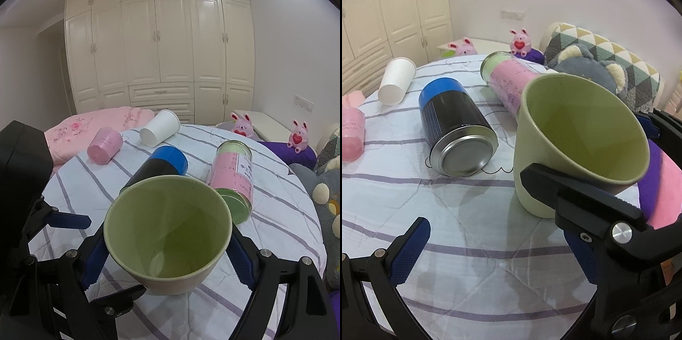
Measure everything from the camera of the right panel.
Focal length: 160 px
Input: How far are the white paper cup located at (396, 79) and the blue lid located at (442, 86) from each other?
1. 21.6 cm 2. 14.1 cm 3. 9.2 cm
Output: 2
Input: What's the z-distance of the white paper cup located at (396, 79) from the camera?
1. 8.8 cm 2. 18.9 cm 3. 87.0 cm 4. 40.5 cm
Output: 2
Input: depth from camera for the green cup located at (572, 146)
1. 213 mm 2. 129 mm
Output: 2
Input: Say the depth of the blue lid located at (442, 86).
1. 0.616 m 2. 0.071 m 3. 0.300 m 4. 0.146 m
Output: 4
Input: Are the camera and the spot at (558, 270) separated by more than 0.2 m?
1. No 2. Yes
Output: 1
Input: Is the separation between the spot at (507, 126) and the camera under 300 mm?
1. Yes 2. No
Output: 1
